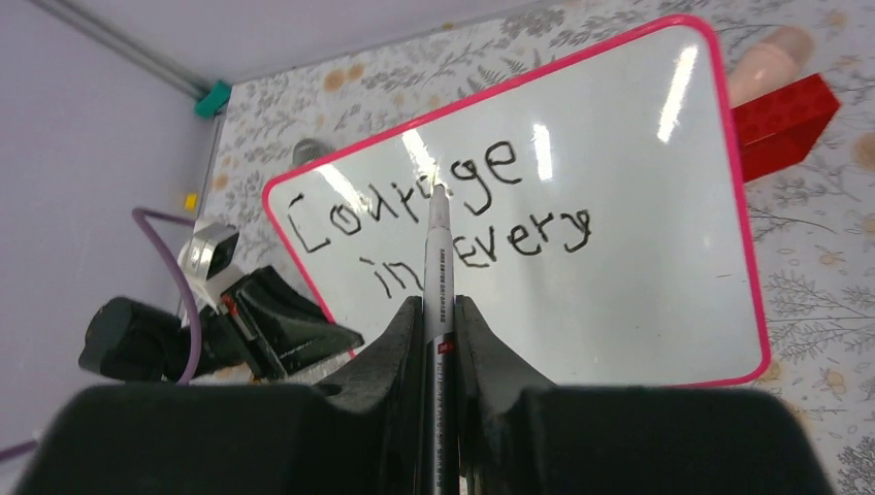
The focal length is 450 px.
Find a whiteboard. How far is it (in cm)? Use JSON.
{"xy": [581, 157], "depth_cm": 29.7}
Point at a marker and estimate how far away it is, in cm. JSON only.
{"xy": [439, 469], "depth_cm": 9.2}
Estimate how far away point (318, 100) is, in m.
0.688
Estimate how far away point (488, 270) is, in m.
0.356
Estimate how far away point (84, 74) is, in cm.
66.6
